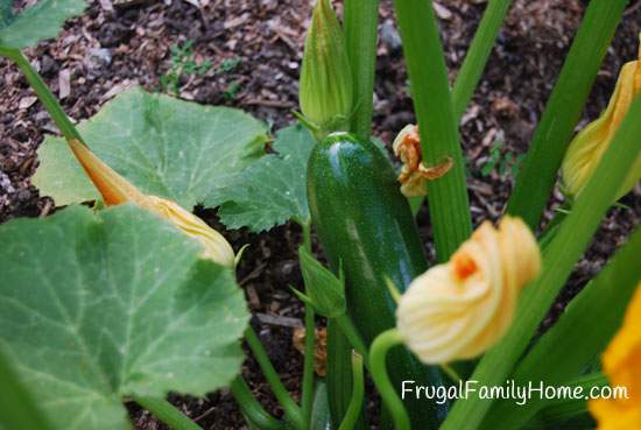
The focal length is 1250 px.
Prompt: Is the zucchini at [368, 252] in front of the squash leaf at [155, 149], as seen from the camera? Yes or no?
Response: yes

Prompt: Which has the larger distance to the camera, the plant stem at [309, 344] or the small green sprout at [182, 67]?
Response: When the plant stem at [309, 344] and the small green sprout at [182, 67] are compared by camera distance, the farther is the small green sprout.

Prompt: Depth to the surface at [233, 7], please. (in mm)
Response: The depth of the surface at [233, 7] is 1128 mm.

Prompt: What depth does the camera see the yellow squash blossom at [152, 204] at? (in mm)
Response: The yellow squash blossom at [152, 204] has a depth from the camera of 737 mm.

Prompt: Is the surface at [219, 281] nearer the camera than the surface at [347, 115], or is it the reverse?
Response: Of the surface at [219, 281] and the surface at [347, 115], nearest the camera position is the surface at [219, 281].

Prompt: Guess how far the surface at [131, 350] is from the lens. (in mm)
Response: Measured from the camera, the surface at [131, 350] is 642 mm away.

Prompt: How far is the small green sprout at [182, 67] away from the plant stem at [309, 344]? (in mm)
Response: The segment joining the small green sprout at [182, 67] and the plant stem at [309, 344] has a length of 345 mm.

